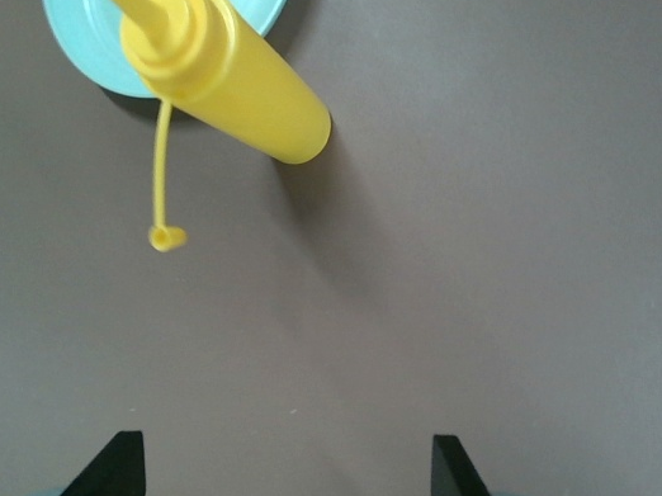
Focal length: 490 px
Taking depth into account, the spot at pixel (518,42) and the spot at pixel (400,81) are seven centimetres apart.
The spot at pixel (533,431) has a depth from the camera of twenty-eight centimetres.
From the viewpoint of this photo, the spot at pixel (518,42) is twenty-nine centimetres away.
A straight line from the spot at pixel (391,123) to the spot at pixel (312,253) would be ten centimetres long.
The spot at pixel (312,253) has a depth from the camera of thirty-two centimetres.
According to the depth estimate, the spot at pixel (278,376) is thirty-three centimetres from the camera.
